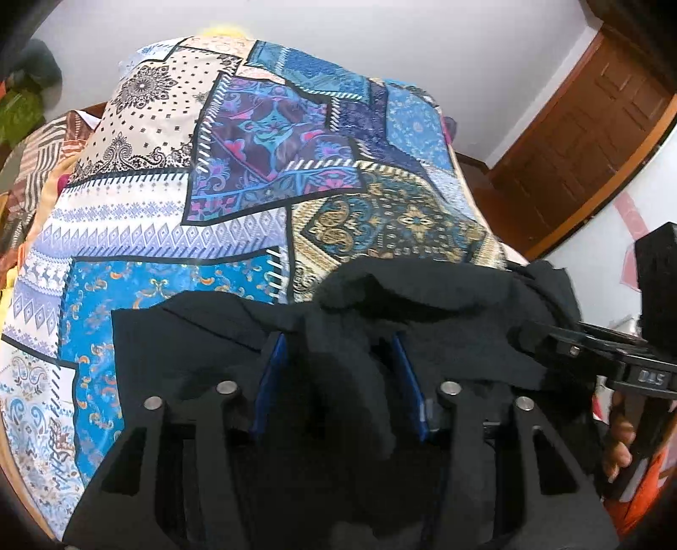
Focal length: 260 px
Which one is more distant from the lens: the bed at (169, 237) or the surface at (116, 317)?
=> The bed at (169, 237), by depth.
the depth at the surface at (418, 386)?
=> I'd say 7.4 cm.
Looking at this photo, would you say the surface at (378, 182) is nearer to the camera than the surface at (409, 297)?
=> No.
